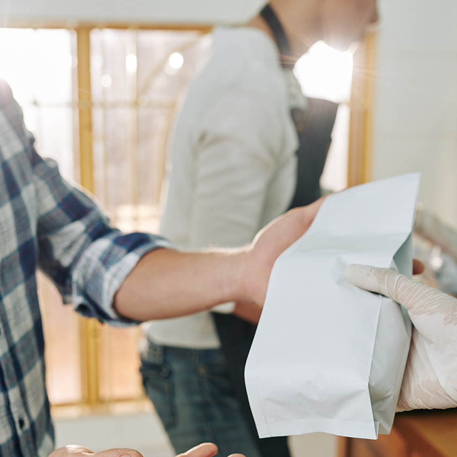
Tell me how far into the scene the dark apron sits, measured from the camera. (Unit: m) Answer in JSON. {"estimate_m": 1.45}
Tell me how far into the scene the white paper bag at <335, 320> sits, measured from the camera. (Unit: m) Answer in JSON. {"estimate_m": 0.92}
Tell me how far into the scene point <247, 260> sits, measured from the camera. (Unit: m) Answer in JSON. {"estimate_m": 1.14}
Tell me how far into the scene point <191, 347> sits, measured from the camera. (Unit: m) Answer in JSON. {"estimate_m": 1.53}
